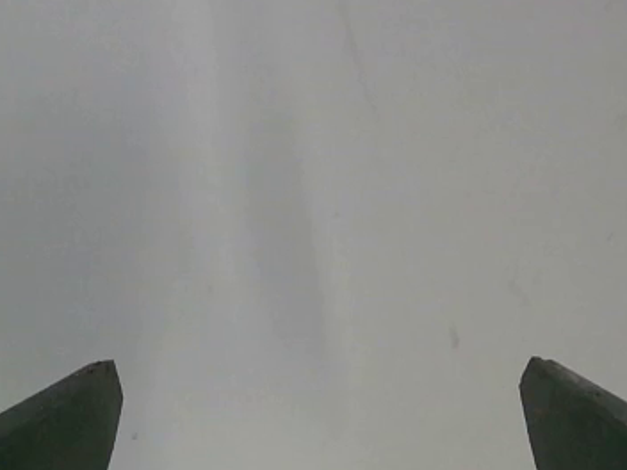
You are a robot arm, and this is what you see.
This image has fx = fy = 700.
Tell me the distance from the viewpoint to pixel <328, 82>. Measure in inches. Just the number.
13.0

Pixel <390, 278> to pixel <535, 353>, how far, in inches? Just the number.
3.3

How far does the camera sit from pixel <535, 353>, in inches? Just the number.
13.3

